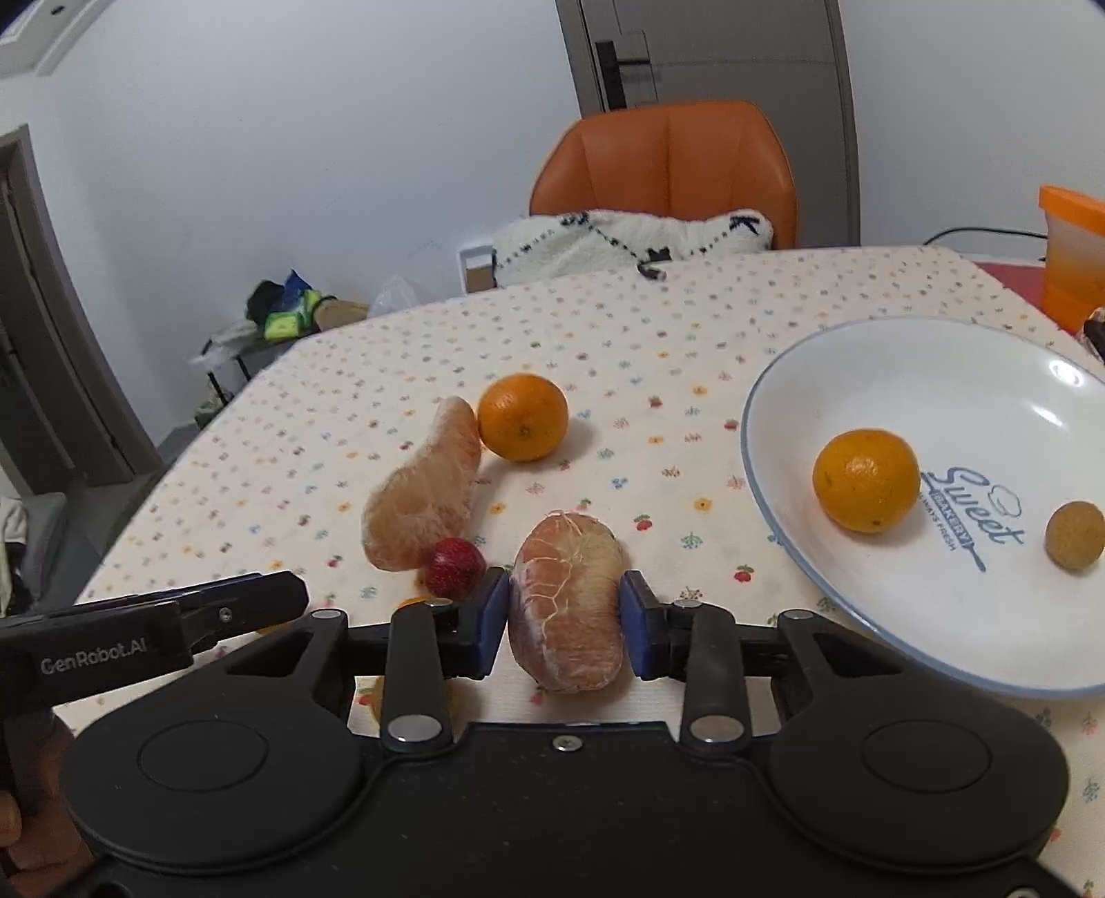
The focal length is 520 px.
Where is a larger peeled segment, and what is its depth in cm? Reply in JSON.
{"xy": [425, 498], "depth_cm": 19.5}
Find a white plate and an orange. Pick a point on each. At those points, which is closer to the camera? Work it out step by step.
White plate: pixel (760, 429), depth ≈ 18.0 cm
Orange: pixel (523, 416), depth ≈ 23.1 cm
Compare the depths: 18.0 < 23.1
Answer: white plate
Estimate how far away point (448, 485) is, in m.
0.209
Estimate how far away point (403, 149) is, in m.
1.432
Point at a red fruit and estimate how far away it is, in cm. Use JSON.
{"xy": [454, 568], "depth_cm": 18.0}
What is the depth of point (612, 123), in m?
0.812
